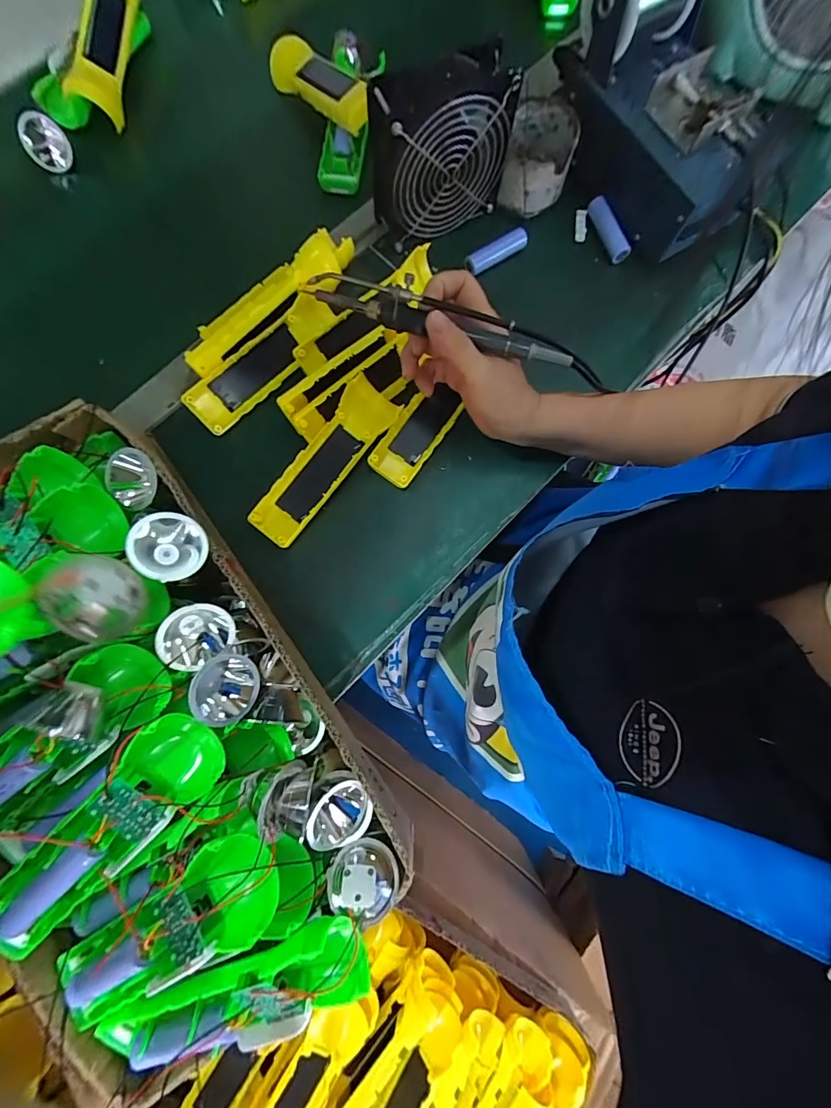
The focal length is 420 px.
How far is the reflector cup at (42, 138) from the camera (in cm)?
44.0
